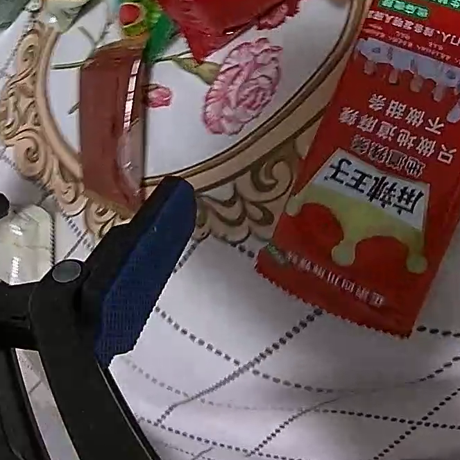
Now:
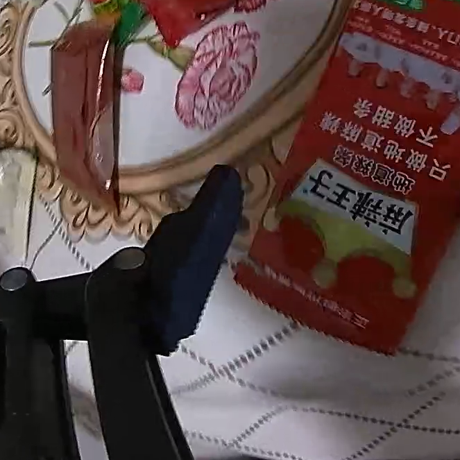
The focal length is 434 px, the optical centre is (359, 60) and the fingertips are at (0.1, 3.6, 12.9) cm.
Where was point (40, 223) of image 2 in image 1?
[64, 237]
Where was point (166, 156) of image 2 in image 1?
[193, 163]
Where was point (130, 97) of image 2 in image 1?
[157, 111]
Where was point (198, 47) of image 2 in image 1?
[223, 62]
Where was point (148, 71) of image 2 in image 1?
[175, 86]
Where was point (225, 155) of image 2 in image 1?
[253, 157]
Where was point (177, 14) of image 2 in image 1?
[206, 32]
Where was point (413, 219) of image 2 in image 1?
[424, 199]
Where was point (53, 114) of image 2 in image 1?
[80, 131]
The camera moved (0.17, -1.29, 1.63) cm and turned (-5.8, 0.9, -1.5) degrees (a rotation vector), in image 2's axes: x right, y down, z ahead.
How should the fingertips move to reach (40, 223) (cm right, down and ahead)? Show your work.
Same point in image 1: (64, 237)
Lens distortion: large, but it has little effect on this depth
With the camera's turn undone = (64, 237) rotated by (5.8, -0.9, 1.5) degrees = (60, 182)
Disparity in y = 182 - 223 = -41 px
Pixels from centre = 182 - 60 = 122 px
Depth = (focal length × move down - pixels from centre × move ahead) / disparity = (434 × (-1.29) - 122 × 1.63) / (-41) = (-559.86 - 198.86) / (-41) = -758.72 / (-41) = 18.5 cm
Right of the camera ≈ -18.3 cm
Down from the camera ≈ 9.4 cm
From the fingertips = (right, down, depth) - fingertips = (-18.3, 9.4, 18.5) - (0.1, 3.6, 12.9) = (-18.4, 5.8, 5.6) cm
Would the fingertips close on that exact spot? no
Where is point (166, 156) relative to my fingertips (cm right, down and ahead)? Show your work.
Same point in image 1: (193, 163)
Lens distortion: large, but it has little effect on this depth
With the camera's turn undone = (193, 163) rotated by (5.8, -0.9, 1.5) degrees = (186, 114)
Disparity in y = 114 - 156 = -42 px
Pixels from centre = 114 - 60 = 54 px
Depth = (focal length × move down - pixels from centre × move ahead) / disparity = (434 × (-1.29) - 54 × 1.63) / (-42) = (-559.86 - 88.02) / (-42) = -647.88 / (-42) = 15.4 cm
Right of the camera ≈ -7.5 cm
Down from the camera ≈ 3.7 cm
From the fingertips = (right, down, depth) - fingertips = (-7.5, 3.7, 15.4) - (0.1, 3.6, 12.9) = (-7.6, 0.1, 2.5) cm
Would the fingertips close on that exact spot? no
